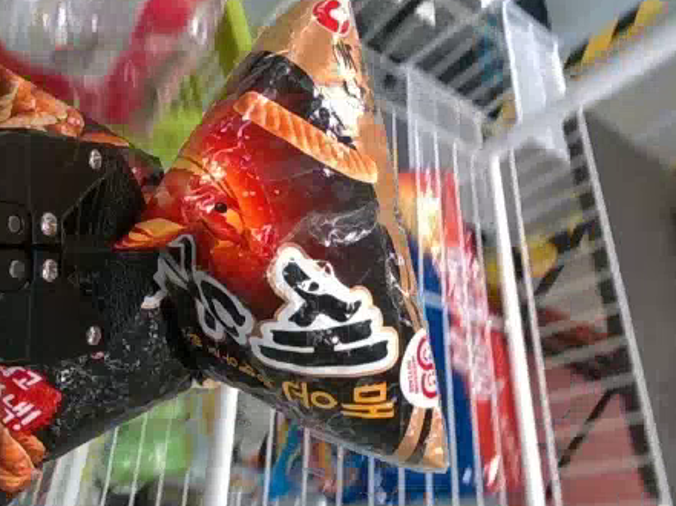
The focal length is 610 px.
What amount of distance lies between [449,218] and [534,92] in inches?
55.55

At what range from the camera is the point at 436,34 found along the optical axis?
8.240ft

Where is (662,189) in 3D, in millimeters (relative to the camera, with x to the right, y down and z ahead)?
(723, -142, 1314)

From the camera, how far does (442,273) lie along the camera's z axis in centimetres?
49.3

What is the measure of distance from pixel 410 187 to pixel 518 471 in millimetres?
244

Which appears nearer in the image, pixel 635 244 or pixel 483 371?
pixel 483 371

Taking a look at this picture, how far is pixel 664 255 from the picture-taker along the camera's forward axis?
117.7 centimetres

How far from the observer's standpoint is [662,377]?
986 millimetres

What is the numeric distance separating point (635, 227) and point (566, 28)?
118.7 cm

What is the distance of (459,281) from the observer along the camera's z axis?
499mm

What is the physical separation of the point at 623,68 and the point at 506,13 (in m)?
1.521

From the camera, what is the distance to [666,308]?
1091mm

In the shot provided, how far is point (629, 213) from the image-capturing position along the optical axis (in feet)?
3.810

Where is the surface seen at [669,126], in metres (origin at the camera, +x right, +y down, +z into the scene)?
(0.876, -0.336, 1.559)

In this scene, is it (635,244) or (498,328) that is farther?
(635,244)

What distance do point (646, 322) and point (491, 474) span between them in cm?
71.6

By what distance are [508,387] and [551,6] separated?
6.648ft

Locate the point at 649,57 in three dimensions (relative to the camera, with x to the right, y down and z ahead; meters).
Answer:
(0.246, -0.155, 0.464)

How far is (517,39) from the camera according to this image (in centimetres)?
182.2

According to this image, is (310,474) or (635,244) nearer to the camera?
(310,474)

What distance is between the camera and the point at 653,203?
4.099 ft
